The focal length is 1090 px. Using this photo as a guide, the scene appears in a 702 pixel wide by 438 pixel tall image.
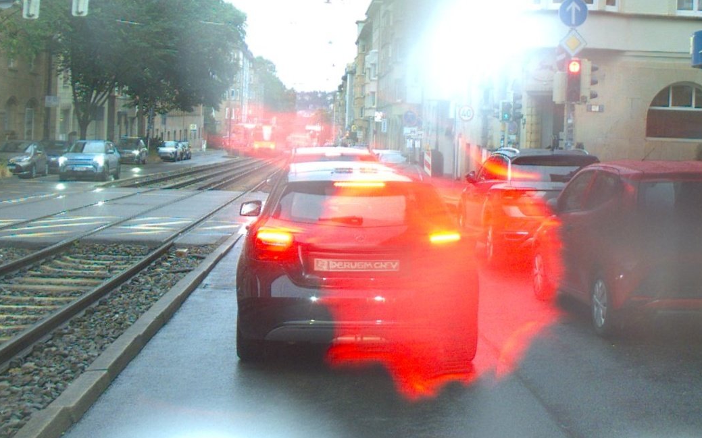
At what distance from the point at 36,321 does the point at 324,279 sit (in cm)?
396

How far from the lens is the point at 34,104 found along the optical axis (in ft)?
204

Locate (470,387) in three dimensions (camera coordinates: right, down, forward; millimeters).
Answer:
(815, 1095, 7508)

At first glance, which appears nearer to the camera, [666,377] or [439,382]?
[439,382]

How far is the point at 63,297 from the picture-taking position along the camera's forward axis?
11.9 m

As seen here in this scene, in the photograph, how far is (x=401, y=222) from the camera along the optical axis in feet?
25.0

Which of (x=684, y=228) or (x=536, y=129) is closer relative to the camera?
(x=684, y=228)

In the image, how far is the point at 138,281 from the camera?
13.1m

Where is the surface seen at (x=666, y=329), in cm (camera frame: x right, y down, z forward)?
(266, 89, 926)

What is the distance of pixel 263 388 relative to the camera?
7544mm

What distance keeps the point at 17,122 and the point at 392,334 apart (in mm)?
54212

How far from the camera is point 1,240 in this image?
16.1 m

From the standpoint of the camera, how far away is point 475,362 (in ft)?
25.9

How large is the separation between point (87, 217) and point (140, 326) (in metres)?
12.7

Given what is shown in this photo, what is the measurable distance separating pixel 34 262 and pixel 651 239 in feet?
28.3

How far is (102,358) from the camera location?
7.86 meters

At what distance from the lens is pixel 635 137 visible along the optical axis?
1354 inches

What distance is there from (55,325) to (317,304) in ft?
9.51

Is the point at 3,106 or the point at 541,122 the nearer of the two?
the point at 541,122

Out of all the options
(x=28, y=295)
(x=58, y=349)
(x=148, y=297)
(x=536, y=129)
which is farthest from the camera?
(x=536, y=129)

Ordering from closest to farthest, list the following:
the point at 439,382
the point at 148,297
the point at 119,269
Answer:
1. the point at 439,382
2. the point at 148,297
3. the point at 119,269

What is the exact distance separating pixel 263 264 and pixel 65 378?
1.49 m

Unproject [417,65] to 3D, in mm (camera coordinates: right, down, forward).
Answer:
(4435, -9766, 72354)
